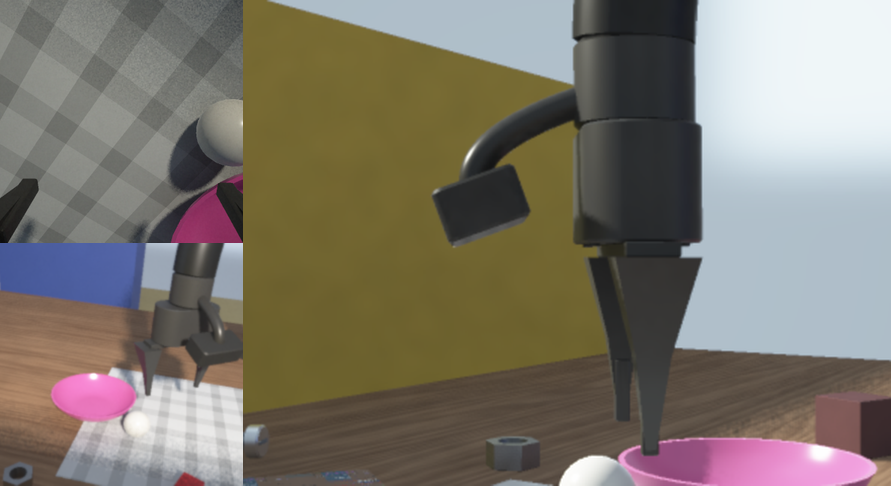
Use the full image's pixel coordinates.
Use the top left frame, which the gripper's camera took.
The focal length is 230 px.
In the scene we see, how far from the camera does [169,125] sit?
0.521 feet

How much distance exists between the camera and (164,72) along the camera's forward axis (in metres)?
0.147

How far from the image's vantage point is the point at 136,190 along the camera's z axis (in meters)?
0.178

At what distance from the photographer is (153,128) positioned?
0.160 meters

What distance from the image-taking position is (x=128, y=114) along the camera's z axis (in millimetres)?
157

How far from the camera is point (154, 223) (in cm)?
18.9

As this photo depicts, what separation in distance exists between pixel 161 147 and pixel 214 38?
0.078 m

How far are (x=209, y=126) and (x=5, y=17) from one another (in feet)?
0.442

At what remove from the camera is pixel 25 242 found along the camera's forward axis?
0.201m

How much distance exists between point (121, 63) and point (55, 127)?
6.4cm

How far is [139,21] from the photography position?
0.137 meters

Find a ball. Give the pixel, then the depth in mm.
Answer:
[233, 132], 119 mm

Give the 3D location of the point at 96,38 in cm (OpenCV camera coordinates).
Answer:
(-1.5, -5.0, 14.1)

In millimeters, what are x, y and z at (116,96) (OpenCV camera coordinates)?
(-3, -17, 153)
